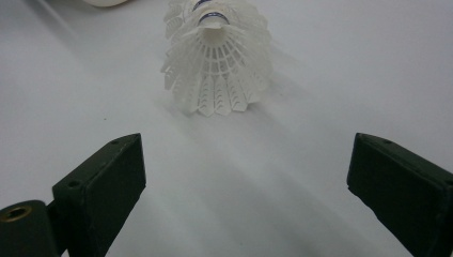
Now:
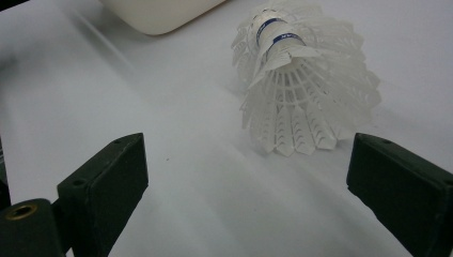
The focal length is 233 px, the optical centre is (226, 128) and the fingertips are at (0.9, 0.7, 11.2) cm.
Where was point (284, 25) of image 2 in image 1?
[213, 4]
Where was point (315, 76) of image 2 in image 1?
[235, 51]
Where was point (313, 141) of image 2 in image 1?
[230, 105]
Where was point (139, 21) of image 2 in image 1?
out of view
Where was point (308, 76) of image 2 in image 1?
[230, 51]
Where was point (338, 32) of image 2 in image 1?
[252, 14]
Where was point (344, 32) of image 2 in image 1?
[255, 14]
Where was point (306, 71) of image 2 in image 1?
[229, 46]
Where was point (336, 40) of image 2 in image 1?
[252, 21]
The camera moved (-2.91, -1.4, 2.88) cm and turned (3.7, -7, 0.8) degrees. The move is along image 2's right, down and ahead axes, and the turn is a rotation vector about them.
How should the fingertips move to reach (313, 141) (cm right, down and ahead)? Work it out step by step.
Match in image 1: (230, 105)
Lens distortion: small
With the camera's turn undone = (230, 105) rotated by (-3.7, 7, -0.8) degrees = (258, 120)
Shift in x = 258 − 313 = -55 px
Pixels from centre = 258 − 226 = 32 px
Depth = (focal length × move right − pixels from centre × move ahead) / shift = (233 × (-2.91) − 32 × 2.88) / (-55) = (-678.03 − 92.16) / (-55) = -770.19 / (-55) = 14.0 cm
Right of the camera = (x − centre x) × depth / focal length = (313 − 226) × 14.0 / 233 = 5.2 cm
Down from the camera = (y − centre y) × depth / focal length = (141 − 128) × 14.0 / 233 = 0.8 cm
Offset = (right, down, depth) − fingertips = (5.2, 0.8, 14.0) − (0.9, 0.7, 11.2) = (4.3, 0.1, 2.8) cm
Between the fingers? no
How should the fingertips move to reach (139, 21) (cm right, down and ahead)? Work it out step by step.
Match in image 1: out of view, so can't triangulate
Estimated depth ≈ 21.7 cm
Right of the camera = (x − centre x) × depth / focal length = (139 − 226) × 21.7 / 233 = -8.1 cm
Down from the camera = (y − centre y) × depth / focal length = (21 − 128) × 21.7 / 233 = -10.0 cm
Offset = (right, down, depth) − fingertips = (-8.1, -10.0, 21.7) − (0.9, 0.7, 11.2) = (-9.0, -10.7, 10.5) cm
Between the fingers? no
